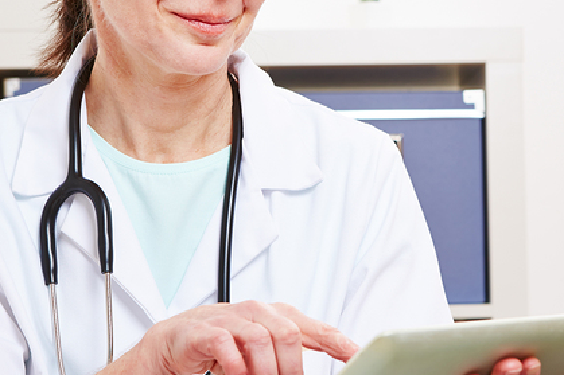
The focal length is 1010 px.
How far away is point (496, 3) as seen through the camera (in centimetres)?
203

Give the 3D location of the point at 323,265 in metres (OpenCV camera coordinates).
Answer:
(0.05, 0.08, 1.09)

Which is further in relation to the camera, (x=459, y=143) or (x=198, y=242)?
(x=459, y=143)

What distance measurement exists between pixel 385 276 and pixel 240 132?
24 centimetres

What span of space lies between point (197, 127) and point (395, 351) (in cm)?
66

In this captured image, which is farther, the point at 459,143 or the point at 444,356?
the point at 459,143

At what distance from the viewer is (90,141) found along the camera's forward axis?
1.13m

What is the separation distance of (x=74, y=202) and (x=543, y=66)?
1.24 m

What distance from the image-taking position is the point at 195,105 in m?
1.16

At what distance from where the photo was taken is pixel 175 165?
1153 millimetres

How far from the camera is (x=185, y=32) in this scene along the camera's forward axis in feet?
3.42

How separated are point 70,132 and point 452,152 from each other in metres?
0.70

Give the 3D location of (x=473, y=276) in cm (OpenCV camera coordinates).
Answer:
(30, 14, 160)

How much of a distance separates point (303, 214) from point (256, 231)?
0.22 feet

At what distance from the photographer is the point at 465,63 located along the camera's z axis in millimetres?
1624

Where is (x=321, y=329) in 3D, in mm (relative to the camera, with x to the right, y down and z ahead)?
(30, 106, 762)

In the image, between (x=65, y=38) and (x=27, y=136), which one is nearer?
(x=27, y=136)

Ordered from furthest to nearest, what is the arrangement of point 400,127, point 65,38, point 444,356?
point 400,127 → point 65,38 → point 444,356

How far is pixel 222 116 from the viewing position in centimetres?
120

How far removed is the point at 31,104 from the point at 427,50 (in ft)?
2.14

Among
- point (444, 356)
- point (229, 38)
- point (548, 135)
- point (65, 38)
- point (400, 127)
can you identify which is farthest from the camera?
point (548, 135)

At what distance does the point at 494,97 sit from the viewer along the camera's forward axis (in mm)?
1576

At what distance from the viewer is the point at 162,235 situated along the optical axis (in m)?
1.12
